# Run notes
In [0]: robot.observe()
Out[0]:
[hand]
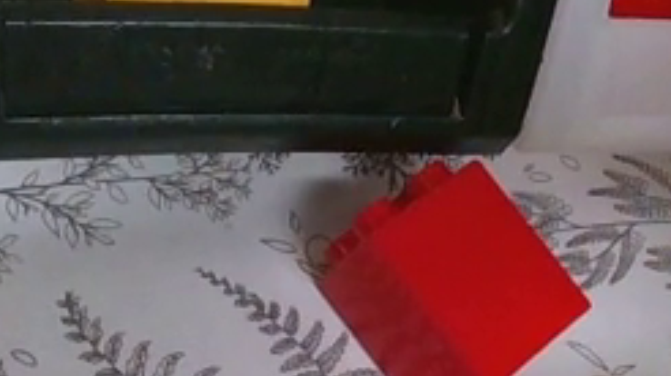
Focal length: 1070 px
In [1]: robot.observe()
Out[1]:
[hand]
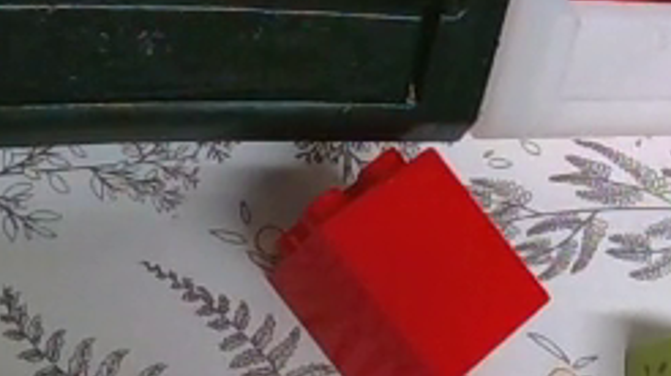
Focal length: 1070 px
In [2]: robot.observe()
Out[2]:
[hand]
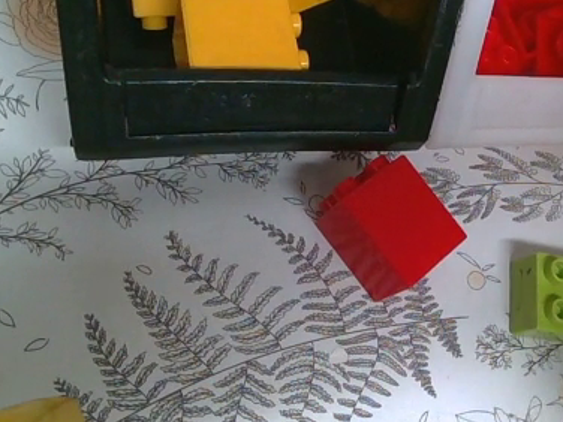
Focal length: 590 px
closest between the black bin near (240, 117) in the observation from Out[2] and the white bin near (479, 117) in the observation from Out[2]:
The black bin
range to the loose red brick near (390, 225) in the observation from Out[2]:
20cm
